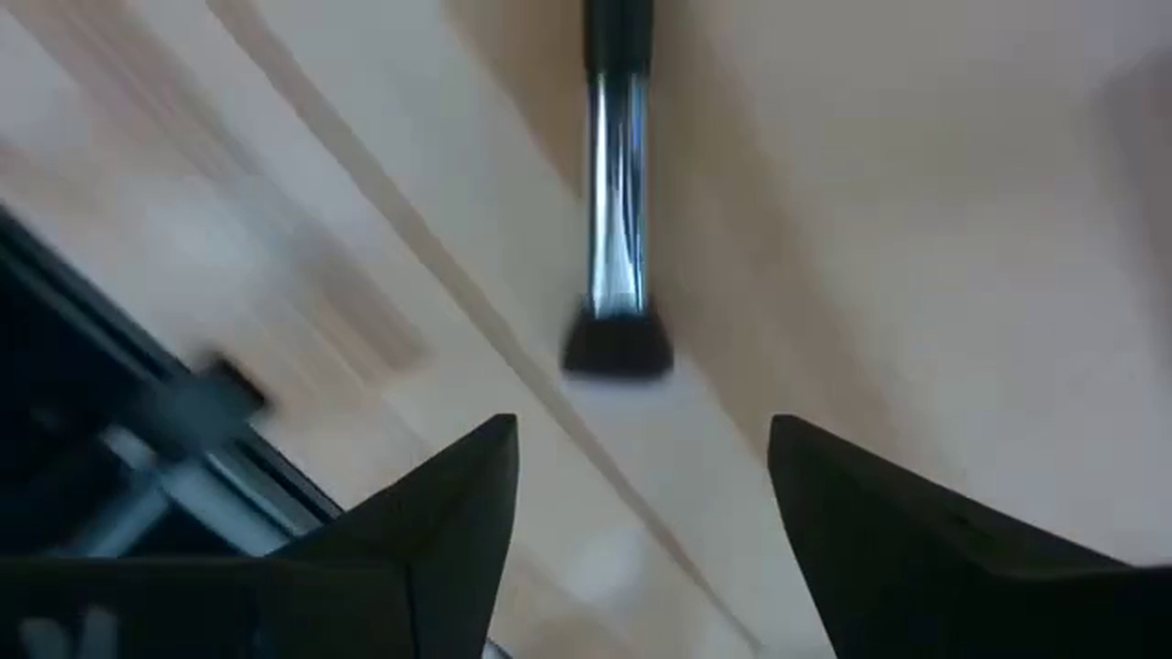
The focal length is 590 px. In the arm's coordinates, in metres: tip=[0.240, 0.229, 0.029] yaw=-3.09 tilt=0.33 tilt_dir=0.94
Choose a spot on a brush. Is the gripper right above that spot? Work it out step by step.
Brush: pixel (614, 343)
Going straight down, the gripper lands at: (667, 316)
Error right in the image ≈ -0.012 m
Error up in the image ≈ -0.009 m
Image right, in the arm's axes = (cos(yaw), sin(yaw)) = (cos(-3.09), sin(-3.09)) = (-0.999, -0.052)
Image up, in the arm's axes = (-sin(yaw), cos(yaw)) = (0.052, -0.999)
Move = error right × image right + error up × image up = -0.012 × (-0.999, -0.052) + (-0.009) × (0.052, -0.999) = (0.012, 0.010) m
Goal = tip + move = (0.240, 0.229) + (0.012, 0.010) = (0.252, 0.239) m
Length of the move = √(0.012² + 0.010²) = 0.016 m
Lined up (within 0.02 m)? 0.016 < 0.02, so yes
